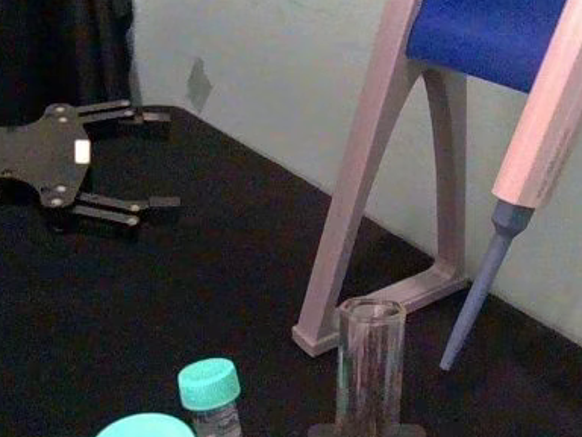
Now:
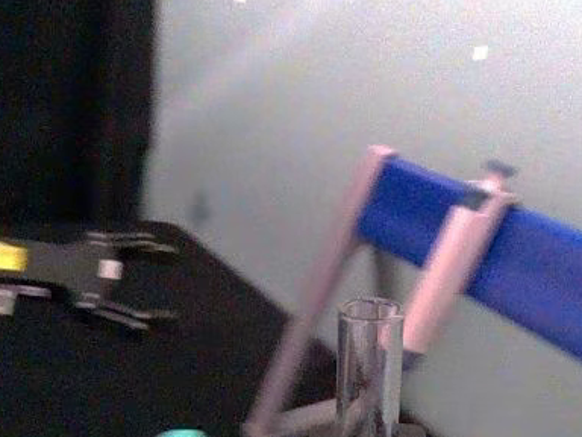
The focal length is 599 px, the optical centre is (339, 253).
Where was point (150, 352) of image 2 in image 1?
[160, 253]
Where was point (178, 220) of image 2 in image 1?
[174, 101]
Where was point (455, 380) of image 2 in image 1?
[543, 243]
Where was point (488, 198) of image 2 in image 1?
out of view
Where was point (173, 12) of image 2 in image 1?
out of view
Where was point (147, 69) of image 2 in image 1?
out of view
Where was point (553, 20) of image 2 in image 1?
out of view
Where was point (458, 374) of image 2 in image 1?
[547, 235]
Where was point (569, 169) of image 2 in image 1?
out of view
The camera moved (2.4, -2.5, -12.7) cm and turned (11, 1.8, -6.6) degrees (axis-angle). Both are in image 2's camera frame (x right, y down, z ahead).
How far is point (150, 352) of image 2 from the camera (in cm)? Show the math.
In image 1: (160, 253)
Lens distortion: small
Corrected for the turn = (160, 253) rotated by (-11, -1.8, 6.6) degrees = (131, 347)
Disparity in x = 131 − 150 = -19 px
Pixels from centre = 131 − 339 = -208 px
Depth = (focal length × move right − pixels from centre × move ahead) ÷ disparity = (599 × 2.4 − (-208) × (-12.7)) ÷ (-19) = (1437.6 − 2641.6) ÷ (-19) = -1204 ÷ (-19) = 63.4 cm
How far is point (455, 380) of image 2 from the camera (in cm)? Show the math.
In image 1: (543, 243)
Lens distortion: small
Corrected for the turn = (543, 243) rotated by (-11, -1.8, 6.6) degrees = (519, 381)
Disparity in x = 519 − 455 = 64 px
Pixels from centre = 519 − 339 = 180 px
Depth = (focal length × move right − pixels from centre × move ahead) ÷ disparity = (599 × 2.4 − 180 × (-12.7)) ÷ 64 = (1437.6 − (-2286)) ÷ 64 = 3723.6 ÷ 64 = 58.2 cm
